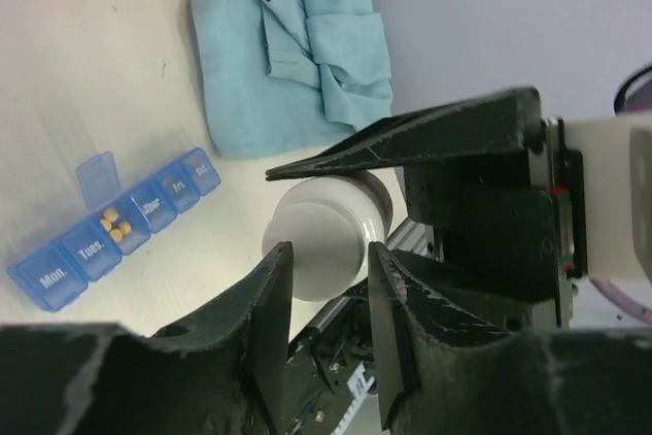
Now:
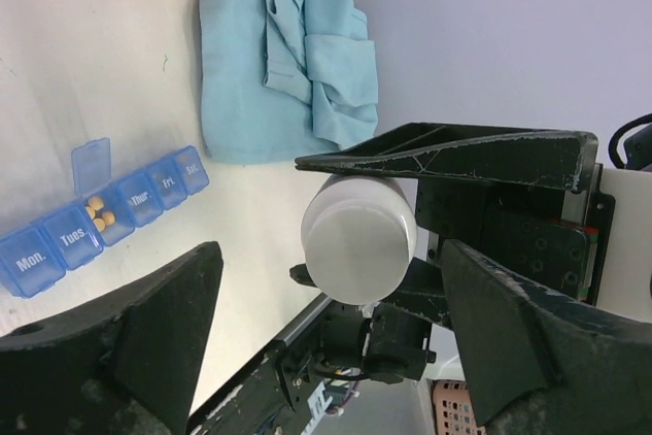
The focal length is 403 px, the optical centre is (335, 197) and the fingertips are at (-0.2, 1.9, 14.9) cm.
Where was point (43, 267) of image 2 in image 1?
[66, 281]
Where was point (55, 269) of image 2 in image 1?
[77, 282]
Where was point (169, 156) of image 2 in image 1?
[177, 160]
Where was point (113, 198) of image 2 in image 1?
[127, 208]
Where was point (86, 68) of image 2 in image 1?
[84, 84]
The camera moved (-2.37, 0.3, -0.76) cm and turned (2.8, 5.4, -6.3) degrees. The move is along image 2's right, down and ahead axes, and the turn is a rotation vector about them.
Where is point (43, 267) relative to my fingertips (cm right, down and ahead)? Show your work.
In image 1: (66, 281)
Lens distortion: small
Corrected for the turn = (66, 281) rotated by (-2.8, -5.4, 6.3) degrees = (-6, 274)
Disparity in x = -6 − 43 = -49 px
Pixels from centre = -6 − 335 = -341 px
Depth = (focal length × move right − pixels from centre × move ahead) ÷ disparity = (403 × (-2.37) − (-341) × (-0.76)) ÷ (-49) = (-955.11 − 259.16) ÷ (-49) = -1214.27 ÷ (-49) = 24.8 cm
Right of the camera ≈ -18.3 cm
Down from the camera ≈ 4.4 cm
Offset = (right, down, depth) − fingertips = (-18.3, 4.4, 24.8) − (-0.2, 1.9, 14.9) = (-18.1, 2.5, 9.9) cm
Would the fingertips close on that exact spot? no
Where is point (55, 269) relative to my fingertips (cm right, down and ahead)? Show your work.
In image 1: (77, 282)
Lens distortion: small
Corrected for the turn = (77, 282) rotated by (-2.8, -5.4, 6.3) degrees = (7, 276)
Disparity in x = 7 − 55 = -48 px
Pixels from centre = 7 − 335 = -328 px
Depth = (focal length × move right − pixels from centre × move ahead) ÷ disparity = (403 × (-2.37) − (-328) × (-0.76)) ÷ (-48) = (-955.11 − 249.28) ÷ (-48) = -1204.39 ÷ (-48) = 25.1 cm
Right of the camera ≈ -17.8 cm
Down from the camera ≈ 4.6 cm
Offset = (right, down, depth) − fingertips = (-17.8, 4.6, 25.1) − (-0.2, 1.9, 14.9) = (-17.6, 2.7, 10.2) cm
Would the fingertips close on that exact spot? no
